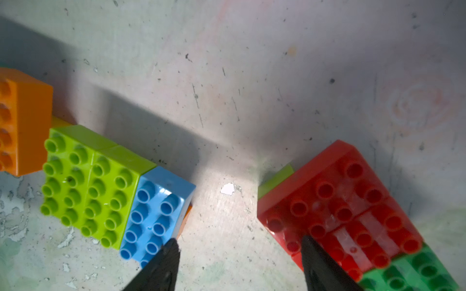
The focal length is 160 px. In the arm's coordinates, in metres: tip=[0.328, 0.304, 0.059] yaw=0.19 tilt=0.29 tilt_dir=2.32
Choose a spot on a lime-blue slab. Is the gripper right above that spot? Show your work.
Lime-blue slab: pixel (113, 192)
Going straight down, the gripper lands at: (245, 201)
Offset right in the picture ≈ -0.081 m
Offset up in the picture ≈ 0.022 m
Picture right, in the arm's axes = (cos(yaw), sin(yaw)) = (cos(0.19), sin(0.19)) = (0.982, 0.189)
Picture up, in the arm's axes = (-sin(yaw), cos(yaw)) = (-0.189, 0.982)
Move = offset right · picture right + offset up · picture up = -0.081 · (0.982, 0.189) + 0.022 · (-0.189, 0.982) = (-0.084, 0.006) m
New position = tip + move = (0.328, 0.304) + (-0.084, 0.006) = (0.244, 0.310) m
Distance to move = √((-0.084)² + 0.006²) = 0.084 m
Lined up (within 0.02 m)? 0.084 ≥ 0.02, so no
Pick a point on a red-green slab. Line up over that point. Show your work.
Red-green slab: pixel (339, 209)
Going straight down, the gripper lands at: (245, 201)
Offset right in the picture ≈ 0.054 m
Offset up in the picture ≈ 0.022 m (measured in the arm's xy plane; from this camera angle, the point appears below the landing spot)
Picture right, in the arm's axes = (cos(yaw), sin(yaw)) = (cos(0.19), sin(0.19)) = (0.982, 0.189)
Picture up, in the arm's axes = (-sin(yaw), cos(yaw)) = (-0.189, 0.982)
Move = offset right · picture right + offset up · picture up = 0.054 · (0.982, 0.189) + 0.022 · (-0.189, 0.982) = (0.049, 0.032) m
New position = tip + move = (0.328, 0.304) + (0.049, 0.032) = (0.377, 0.336) m
Distance to move = √(0.049² + 0.032²) = 0.059 m
Lined up before the move (within 0.02 m)? 0.059 ≥ 0.02, so no
